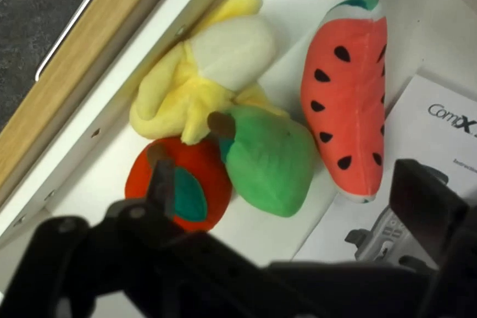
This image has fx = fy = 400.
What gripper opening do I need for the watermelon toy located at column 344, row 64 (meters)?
About 0.052m across.
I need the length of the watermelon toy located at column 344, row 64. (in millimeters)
Roughly 125mm at its longest.
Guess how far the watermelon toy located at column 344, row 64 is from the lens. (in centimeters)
Looks like 24.0cm.
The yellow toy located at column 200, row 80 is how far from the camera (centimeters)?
About 26.8cm.
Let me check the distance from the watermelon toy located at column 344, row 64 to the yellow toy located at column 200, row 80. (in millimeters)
I get 91mm.
